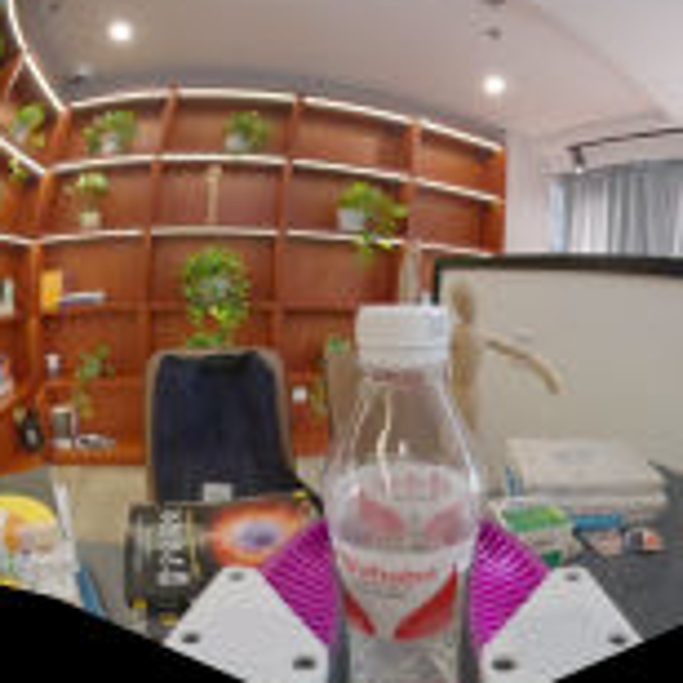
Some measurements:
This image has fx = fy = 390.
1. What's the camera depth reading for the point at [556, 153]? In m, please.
Its depth is about 2.60 m.
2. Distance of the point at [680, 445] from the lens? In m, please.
About 0.52 m.
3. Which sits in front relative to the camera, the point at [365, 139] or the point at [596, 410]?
Closer: the point at [596, 410]
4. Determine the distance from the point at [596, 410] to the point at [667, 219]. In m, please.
Around 2.32 m.
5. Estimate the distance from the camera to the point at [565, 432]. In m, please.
That's 0.83 m.
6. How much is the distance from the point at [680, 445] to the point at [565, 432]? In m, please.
Roughly 0.33 m.
